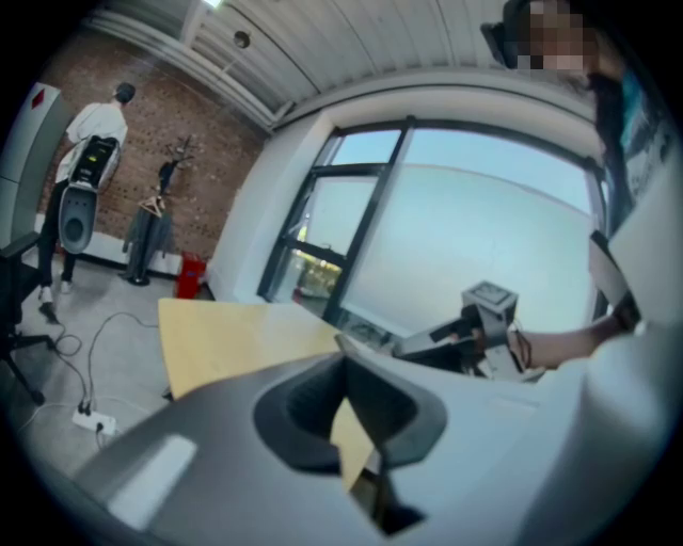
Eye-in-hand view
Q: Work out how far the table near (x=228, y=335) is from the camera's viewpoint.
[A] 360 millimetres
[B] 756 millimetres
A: [A]
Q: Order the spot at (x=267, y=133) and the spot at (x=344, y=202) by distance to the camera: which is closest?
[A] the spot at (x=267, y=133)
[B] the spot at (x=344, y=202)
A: [B]
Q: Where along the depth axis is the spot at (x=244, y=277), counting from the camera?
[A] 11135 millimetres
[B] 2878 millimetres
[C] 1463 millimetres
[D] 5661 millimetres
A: [C]
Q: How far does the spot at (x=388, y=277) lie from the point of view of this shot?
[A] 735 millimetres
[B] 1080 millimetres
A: [B]
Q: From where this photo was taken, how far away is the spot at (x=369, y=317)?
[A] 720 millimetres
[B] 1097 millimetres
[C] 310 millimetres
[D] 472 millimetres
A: [B]
